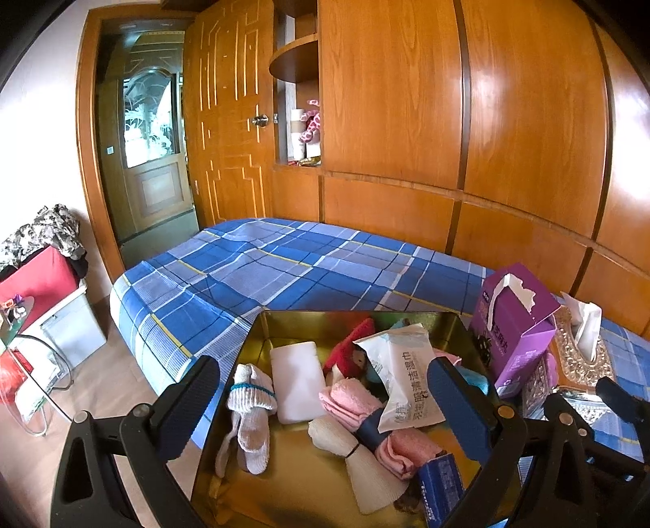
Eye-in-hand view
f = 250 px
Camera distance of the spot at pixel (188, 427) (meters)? 0.071
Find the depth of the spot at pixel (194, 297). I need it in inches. 17.5
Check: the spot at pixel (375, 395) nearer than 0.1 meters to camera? No.
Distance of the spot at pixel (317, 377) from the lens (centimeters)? 26.5
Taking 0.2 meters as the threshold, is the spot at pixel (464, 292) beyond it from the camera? Yes.
